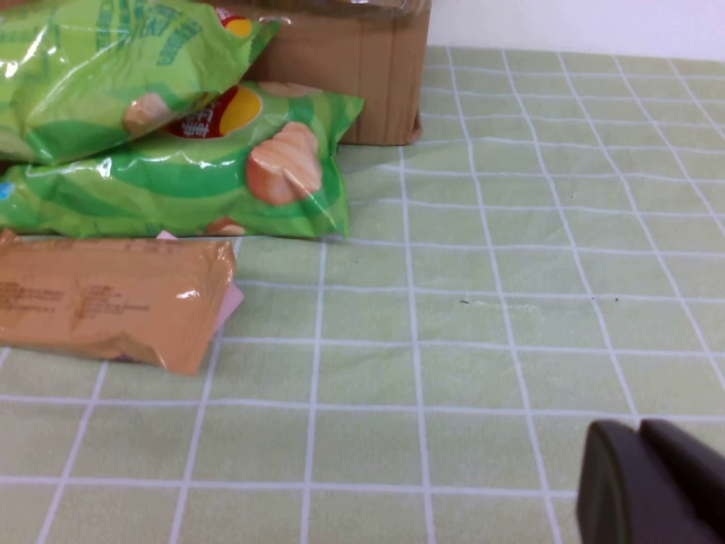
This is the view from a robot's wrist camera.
> Has the brown pack at (108, 299) got more than 7 inches of space between it and the camera?
yes
> Is the surface at (619, 350) more than 30 inches from where the picture was taken?
no
> What distance separates the surface at (655, 240) from the brown pack at (108, 299)? No need to be exact. Use a full sentence.
The estimated distance from the brown pack at (108, 299) to the surface at (655, 240) is 12 inches.
> How far does the surface at (370, 511) lie from the point of view of this shot? No need to be exact. Use a full sentence.
In this image, the depth of the surface at (370, 511) is roughly 11 inches.
> So how far away from us is the surface at (625, 81) in this picture? No need to be exact. Use a full sentence.
The surface at (625, 81) has a depth from the camera of 23 inches.
